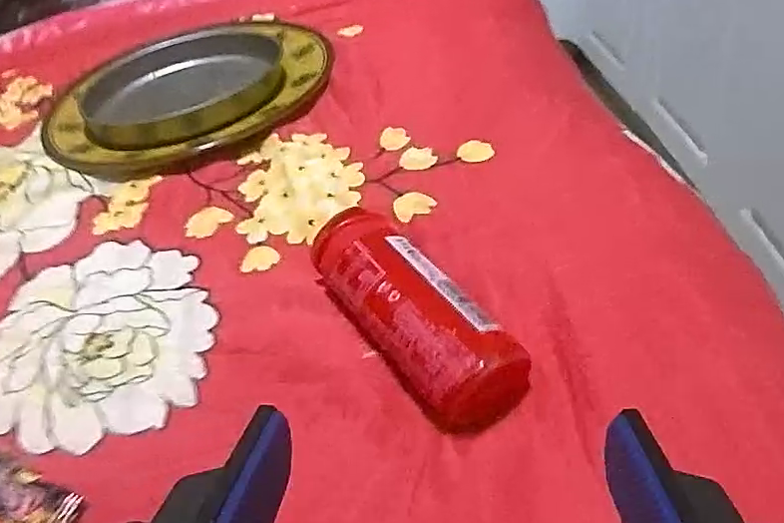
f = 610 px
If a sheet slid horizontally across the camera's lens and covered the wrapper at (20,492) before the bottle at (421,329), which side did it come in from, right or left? Left
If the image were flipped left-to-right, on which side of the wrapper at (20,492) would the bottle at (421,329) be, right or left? Left
